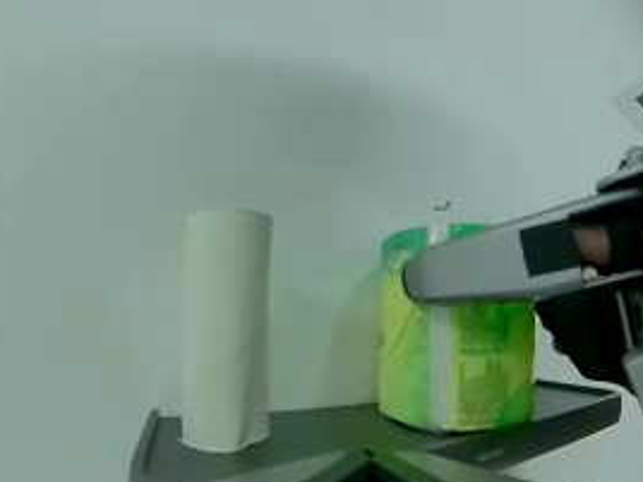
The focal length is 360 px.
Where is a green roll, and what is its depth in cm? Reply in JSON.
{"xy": [457, 365], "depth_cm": 16.7}
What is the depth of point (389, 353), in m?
0.192
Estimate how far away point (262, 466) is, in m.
0.134
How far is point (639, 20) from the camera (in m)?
0.584
